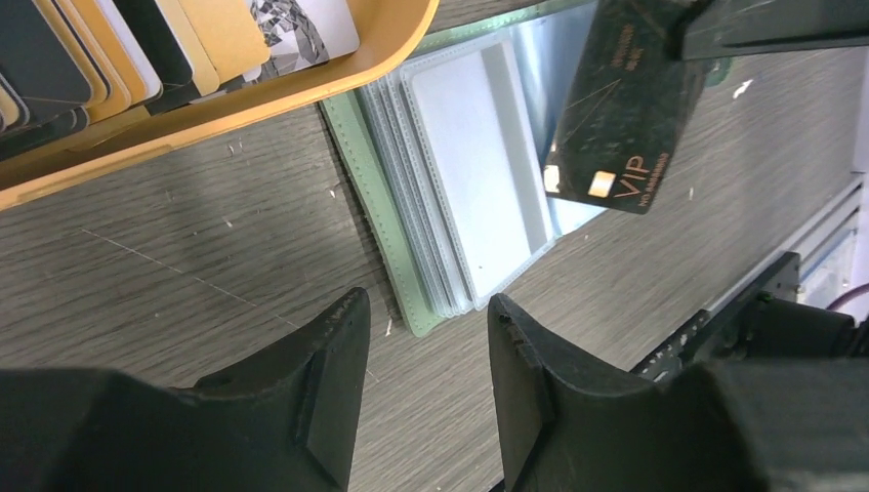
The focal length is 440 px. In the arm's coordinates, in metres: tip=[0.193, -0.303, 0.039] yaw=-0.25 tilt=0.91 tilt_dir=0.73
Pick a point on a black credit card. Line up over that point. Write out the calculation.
Black credit card: pixel (637, 87)
Going straight down, the gripper lands at: (399, 290)
Gap right in the picture ≈ 0.090 m
Gap up in the picture ≈ 0.078 m
Picture right, in the arm's axes = (cos(yaw), sin(yaw)) = (cos(-0.25), sin(-0.25)) = (0.969, -0.247)
Picture up, in the arm's axes = (-sin(yaw), cos(yaw)) = (0.247, 0.969)
Move = gap right × picture right + gap up × picture up = 0.090 × (0.969, -0.247) + 0.078 × (0.247, 0.969) = (0.106, 0.053) m
New position = tip + move = (0.193, -0.303) + (0.106, 0.053) = (0.299, -0.250) m
Length of the move = √(0.106² + 0.053²) = 0.119 m
Lined up before the move (within 0.02 m)? 0.119 ≥ 0.02, so no
